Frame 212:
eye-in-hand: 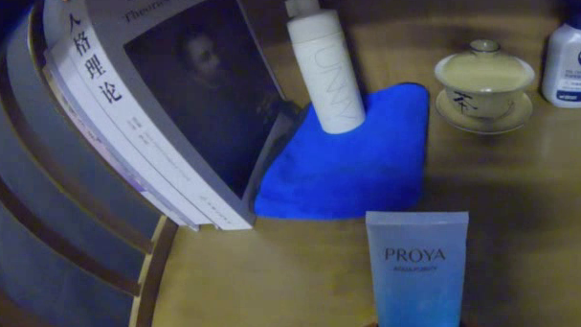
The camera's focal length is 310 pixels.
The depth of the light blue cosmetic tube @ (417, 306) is 4.0 inches.
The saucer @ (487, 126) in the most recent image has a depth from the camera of 8.2 inches.
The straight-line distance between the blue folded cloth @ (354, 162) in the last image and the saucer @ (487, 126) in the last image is 4.5 inches.
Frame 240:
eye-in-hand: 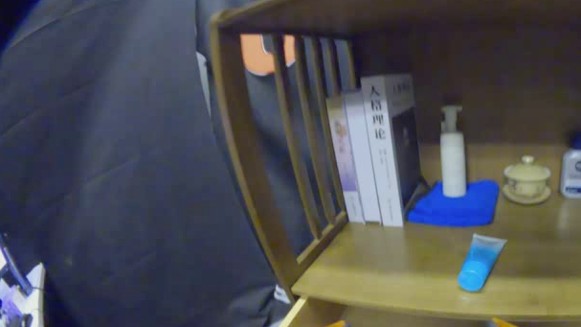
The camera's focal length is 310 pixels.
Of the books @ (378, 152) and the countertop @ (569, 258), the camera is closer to the countertop.
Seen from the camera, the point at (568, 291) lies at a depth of 7.7 inches.
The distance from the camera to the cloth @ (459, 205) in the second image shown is 17.3 inches.
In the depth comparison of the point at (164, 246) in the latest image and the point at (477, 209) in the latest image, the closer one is the point at (477, 209) in the latest image.
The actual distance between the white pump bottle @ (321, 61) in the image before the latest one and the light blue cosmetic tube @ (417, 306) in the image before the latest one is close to 8.3 inches.
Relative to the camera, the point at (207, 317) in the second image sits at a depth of 46.4 inches.
